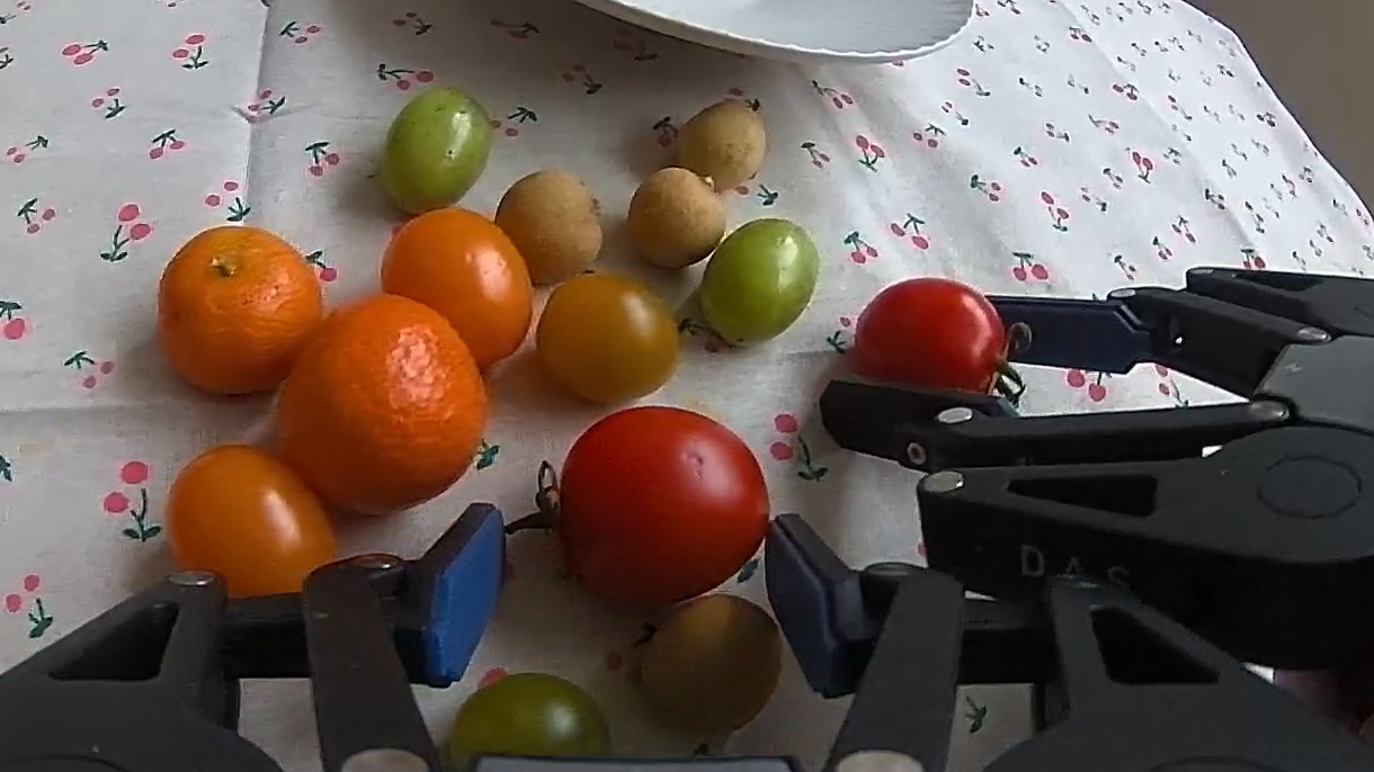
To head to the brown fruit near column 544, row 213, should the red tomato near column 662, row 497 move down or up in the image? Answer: Up
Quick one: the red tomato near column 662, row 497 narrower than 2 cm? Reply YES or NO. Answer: NO
